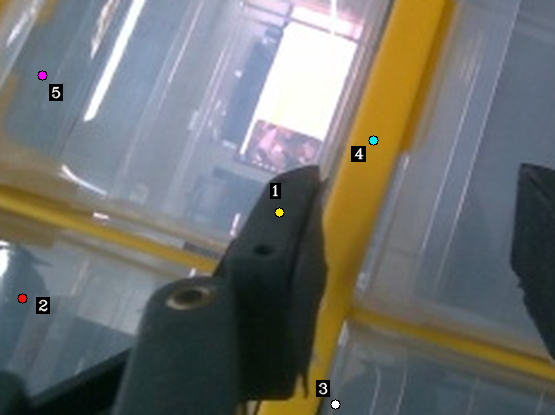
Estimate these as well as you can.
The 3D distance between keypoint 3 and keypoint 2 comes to 7.3 cm.
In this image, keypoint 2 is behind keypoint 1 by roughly 4.3 cm.
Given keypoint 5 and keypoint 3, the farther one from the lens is keypoint 5.
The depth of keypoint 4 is 11.9 cm.
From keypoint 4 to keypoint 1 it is 4.3 cm.
